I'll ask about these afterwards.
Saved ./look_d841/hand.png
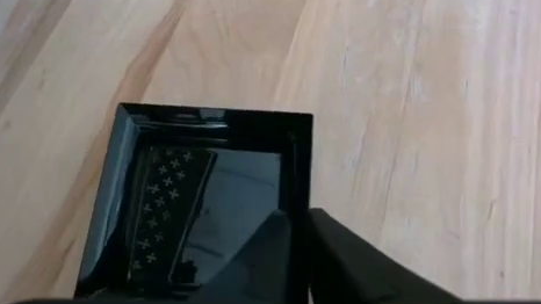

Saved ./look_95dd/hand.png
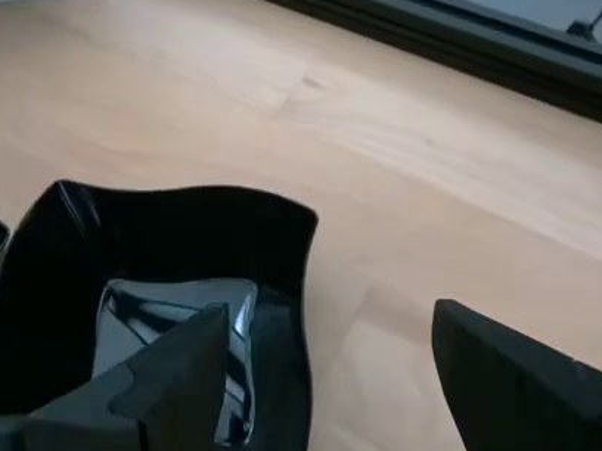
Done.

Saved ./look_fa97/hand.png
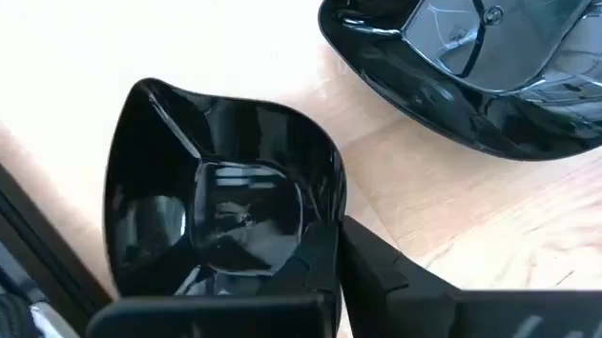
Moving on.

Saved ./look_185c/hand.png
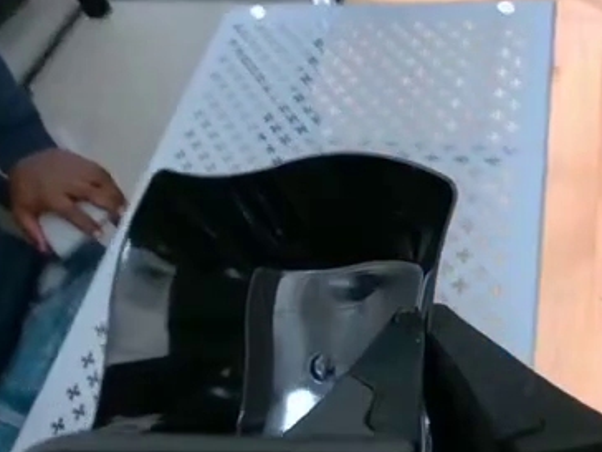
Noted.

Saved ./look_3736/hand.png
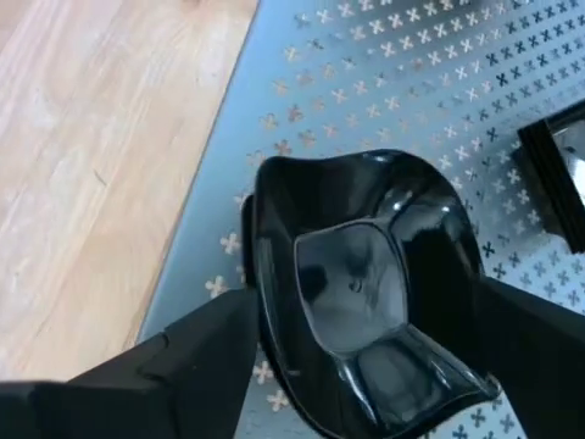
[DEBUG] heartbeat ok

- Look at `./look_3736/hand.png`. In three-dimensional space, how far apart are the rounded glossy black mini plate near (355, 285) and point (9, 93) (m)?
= 0.268
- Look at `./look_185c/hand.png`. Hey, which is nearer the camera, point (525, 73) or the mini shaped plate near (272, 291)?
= mini shaped plate near (272, 291)
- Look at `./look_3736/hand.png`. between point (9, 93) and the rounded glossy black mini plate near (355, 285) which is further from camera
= point (9, 93)
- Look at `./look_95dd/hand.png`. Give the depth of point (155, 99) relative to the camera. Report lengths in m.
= 0.215
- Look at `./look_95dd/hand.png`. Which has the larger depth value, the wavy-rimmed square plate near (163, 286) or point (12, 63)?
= point (12, 63)
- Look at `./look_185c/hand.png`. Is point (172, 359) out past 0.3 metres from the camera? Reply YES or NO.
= NO
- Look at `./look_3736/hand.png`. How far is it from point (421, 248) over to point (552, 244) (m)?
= 0.100
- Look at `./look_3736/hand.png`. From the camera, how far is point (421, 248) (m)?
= 0.127
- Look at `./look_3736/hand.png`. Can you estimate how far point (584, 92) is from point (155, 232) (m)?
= 0.280
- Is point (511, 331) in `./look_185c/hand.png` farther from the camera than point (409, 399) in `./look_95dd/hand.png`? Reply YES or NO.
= YES
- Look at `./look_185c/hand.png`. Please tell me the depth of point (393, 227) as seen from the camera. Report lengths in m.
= 0.141
